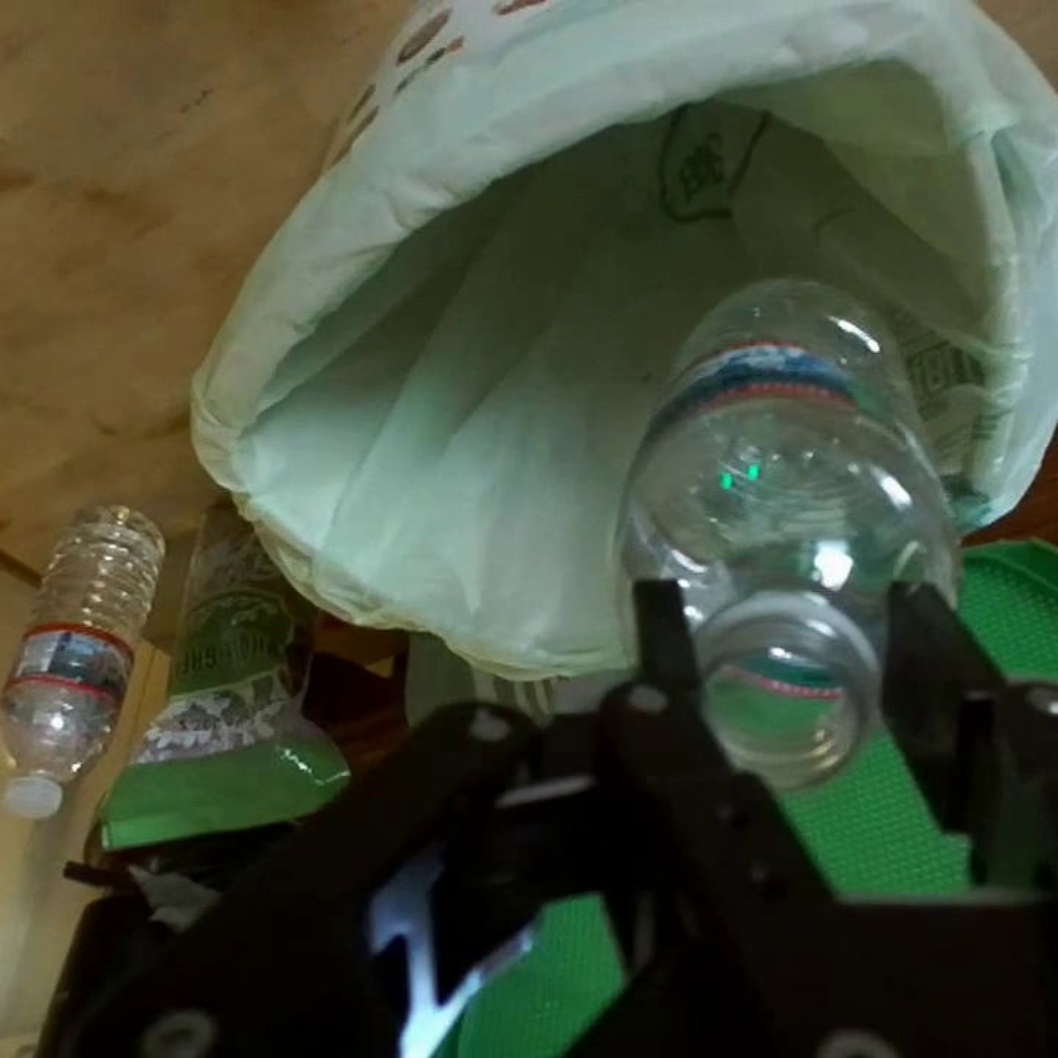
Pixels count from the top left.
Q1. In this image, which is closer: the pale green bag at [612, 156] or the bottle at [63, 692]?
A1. The pale green bag, I think.

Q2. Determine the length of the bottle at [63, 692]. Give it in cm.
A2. Around 19.9 centimetres, longest side.

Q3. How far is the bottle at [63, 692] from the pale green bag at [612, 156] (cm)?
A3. Just about 41.3 centimetres.

